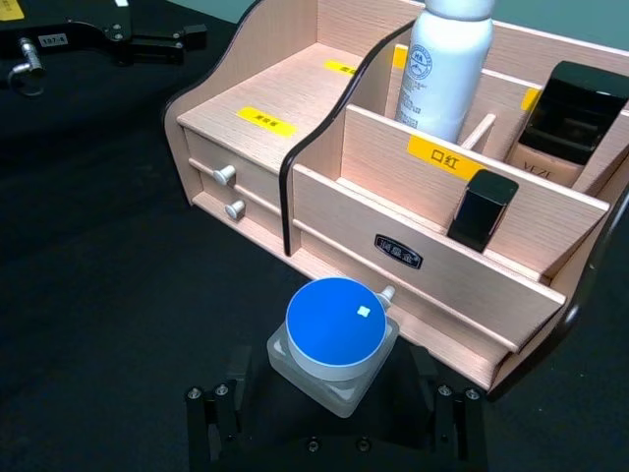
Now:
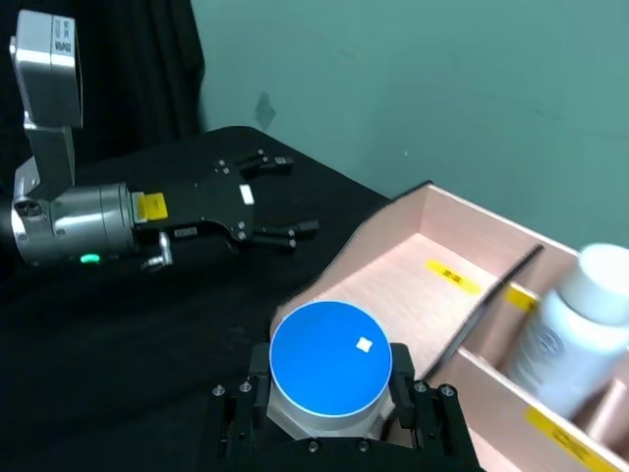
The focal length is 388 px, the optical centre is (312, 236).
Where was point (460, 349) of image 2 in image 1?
[348, 105]
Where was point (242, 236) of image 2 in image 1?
[119, 37]
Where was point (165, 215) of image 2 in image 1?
[21, 17]
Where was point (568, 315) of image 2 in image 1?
[431, 20]
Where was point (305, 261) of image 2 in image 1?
hidden
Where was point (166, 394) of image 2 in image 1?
[77, 227]
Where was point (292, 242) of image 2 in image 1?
[178, 44]
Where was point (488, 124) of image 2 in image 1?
out of view
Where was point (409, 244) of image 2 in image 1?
[307, 51]
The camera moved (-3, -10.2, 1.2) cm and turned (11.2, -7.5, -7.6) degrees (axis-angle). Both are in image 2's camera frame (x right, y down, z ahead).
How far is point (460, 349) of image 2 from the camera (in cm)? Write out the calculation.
Match in image 1: (348, 105)
Lens distortion: small
Without the rotation = (348, 105) rotated by (-11.2, 7.5, 7.6) degrees = (409, 192)
Disparity in y = 192 − 349 = -157 px
Pixels from centre = 192 − 236 = -44 px
Depth = (focal length × move down − pixels from centre × move ahead) / disparity = (388 × (-10.2) − (-44) × 1.2) / (-157) = (-3957.6 − (-52.8)) / (-157) = -3904.8 / (-157) = 24.9 cm
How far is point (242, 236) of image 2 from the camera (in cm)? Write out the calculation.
Match in image 1: (119, 37)
Lens distortion: small
Without the rotation = (119, 37) rotated by (-11.2, 7.5, 7.6) degrees = (210, 115)
Disparity in y = 115 − 236 = -121 px
Pixels from centre = 115 − 236 = -121 px
Depth = (focal length × move down − pixels from centre × move ahead) / disparity = (388 × (-10.2) − (-121) × 1.2) / (-121) = (-3957.6 − (-145.2)) / (-121) = -3812.4 / (-121) = 31.5 cm
